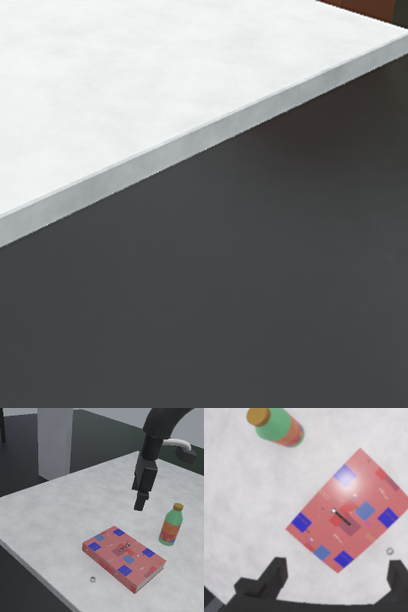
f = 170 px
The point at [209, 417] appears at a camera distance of 36.2 centimeters.
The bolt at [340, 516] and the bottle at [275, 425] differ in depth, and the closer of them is the bottle.
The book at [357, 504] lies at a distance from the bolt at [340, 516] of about 3.7 centimeters.
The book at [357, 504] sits 29.3 centimeters from the camera.
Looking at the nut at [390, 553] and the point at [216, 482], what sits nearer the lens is the nut at [390, 553].
